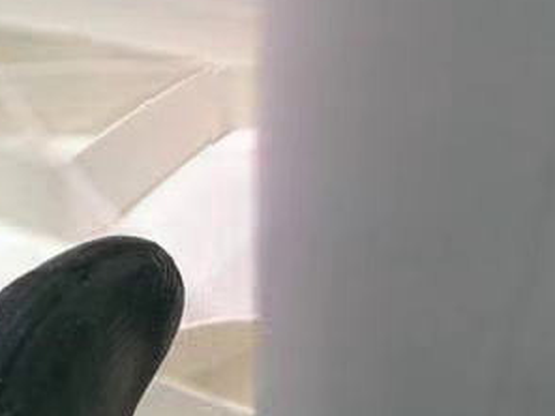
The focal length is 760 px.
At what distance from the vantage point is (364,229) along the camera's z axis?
0.06 meters

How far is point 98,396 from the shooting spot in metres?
0.07

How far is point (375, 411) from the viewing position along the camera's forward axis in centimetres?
6.2

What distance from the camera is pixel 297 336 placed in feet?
0.22

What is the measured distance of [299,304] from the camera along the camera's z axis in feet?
0.21

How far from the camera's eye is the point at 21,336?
2.78 inches

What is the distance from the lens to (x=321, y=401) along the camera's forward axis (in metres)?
0.07
